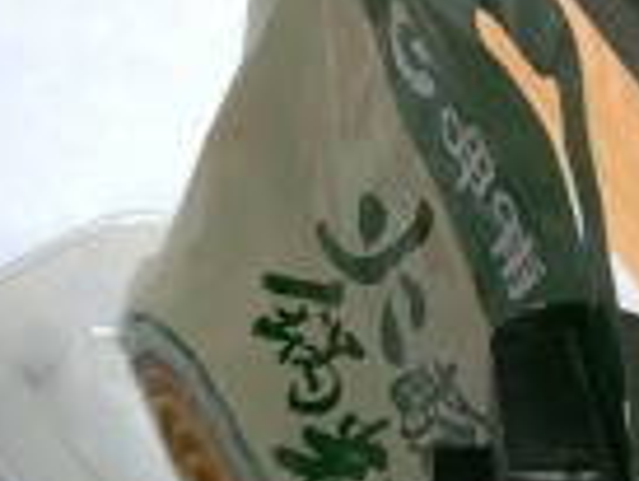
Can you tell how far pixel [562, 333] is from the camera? In camera coordinates, pixel [562, 333] has a depth of 99 millimeters.
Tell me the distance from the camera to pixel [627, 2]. The camera depth at pixel [627, 2] is 1342 millimeters.
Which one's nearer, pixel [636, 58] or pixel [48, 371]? Between pixel [48, 371] and pixel [636, 58], the nearer to the camera turns out to be pixel [48, 371].
